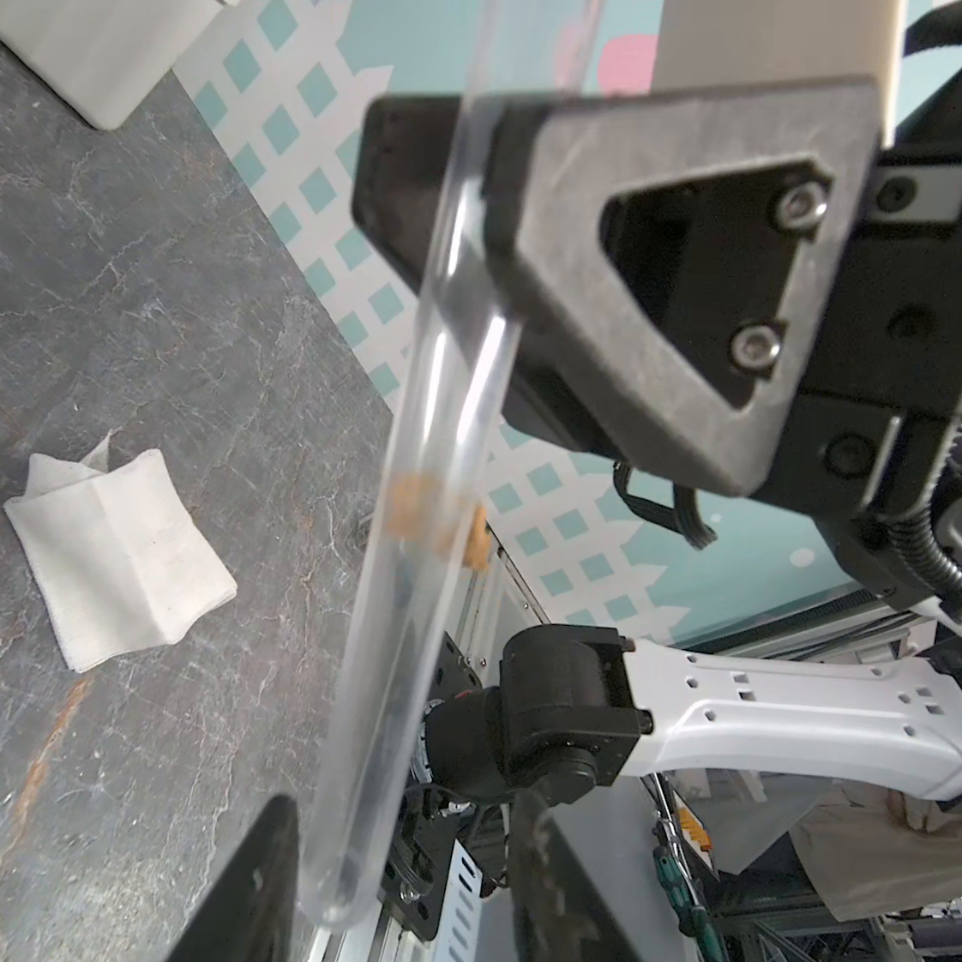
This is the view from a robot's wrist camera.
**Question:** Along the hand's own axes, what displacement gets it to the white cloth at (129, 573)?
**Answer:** 11.1 cm left / 4.5 cm down / 13.8 cm forward

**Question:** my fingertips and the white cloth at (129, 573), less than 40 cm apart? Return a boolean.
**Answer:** true

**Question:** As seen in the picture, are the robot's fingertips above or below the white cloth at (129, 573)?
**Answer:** below

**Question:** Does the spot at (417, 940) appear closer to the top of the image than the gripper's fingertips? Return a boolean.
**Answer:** false

